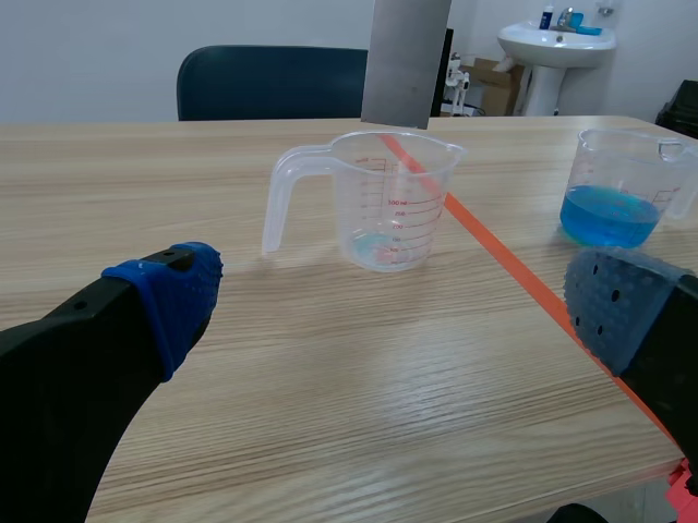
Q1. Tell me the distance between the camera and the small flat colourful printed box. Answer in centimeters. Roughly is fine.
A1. can't see any small flat colourful printed box

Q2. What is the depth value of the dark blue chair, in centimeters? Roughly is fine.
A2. 76

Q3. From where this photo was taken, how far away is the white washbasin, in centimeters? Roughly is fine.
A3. 212

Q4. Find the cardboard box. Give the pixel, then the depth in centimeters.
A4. (x=497, y=94), 251 centimetres

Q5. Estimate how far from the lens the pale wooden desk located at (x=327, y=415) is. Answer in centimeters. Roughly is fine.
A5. 23

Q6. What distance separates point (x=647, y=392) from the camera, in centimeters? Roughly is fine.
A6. 9

